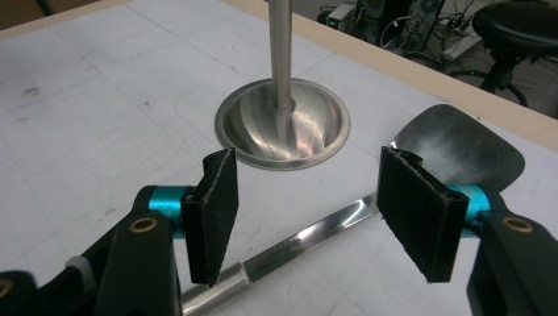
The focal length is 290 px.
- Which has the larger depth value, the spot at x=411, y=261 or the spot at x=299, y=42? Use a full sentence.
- Of the spot at x=411, y=261 and the spot at x=299, y=42, the more remote from the camera is the spot at x=299, y=42.
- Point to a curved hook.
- I can't see the curved hook here.
